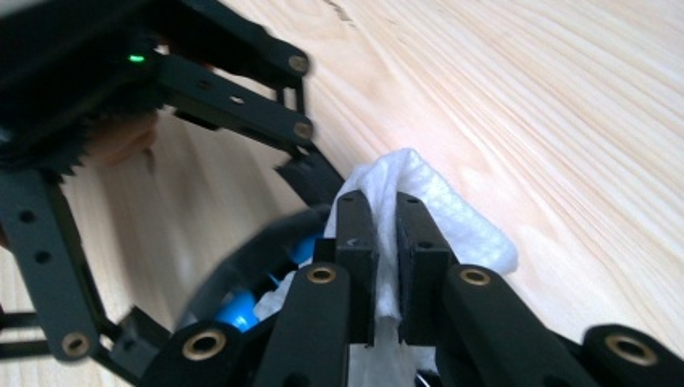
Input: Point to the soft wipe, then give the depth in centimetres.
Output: (452, 218), 9.8 cm
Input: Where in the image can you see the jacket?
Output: I don't see any jacket in this image.
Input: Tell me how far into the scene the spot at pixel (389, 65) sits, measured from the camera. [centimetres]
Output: 20.3 cm
